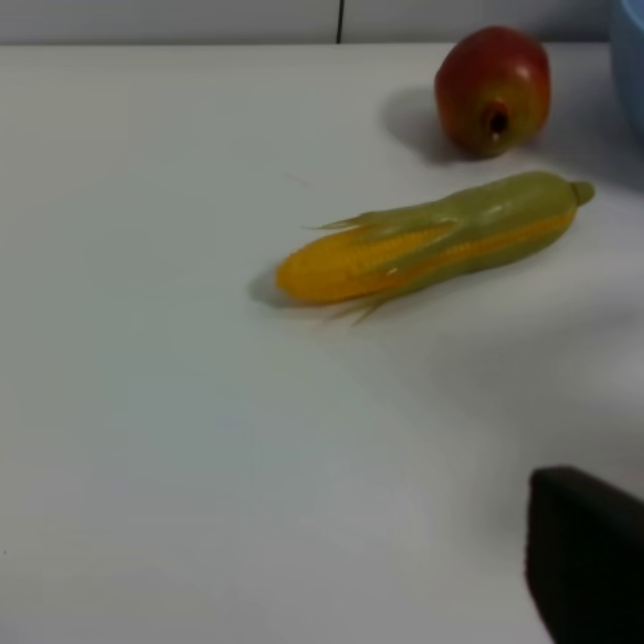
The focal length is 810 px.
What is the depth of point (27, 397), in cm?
40.3
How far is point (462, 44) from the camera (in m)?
0.489
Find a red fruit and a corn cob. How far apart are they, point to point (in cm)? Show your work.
Red fruit: pixel (493, 81), depth ≈ 46.7 cm
Corn cob: pixel (392, 254), depth ≈ 41.3 cm
Offset in the image plane ≈ 12.3 cm
Depth offset = 46.7 - 41.3 = 5.4 cm
Distance = √(offset in the image plane² + depth offset²) = √(12.3² + 5.4²) = 13.4 cm
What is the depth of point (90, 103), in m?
0.565
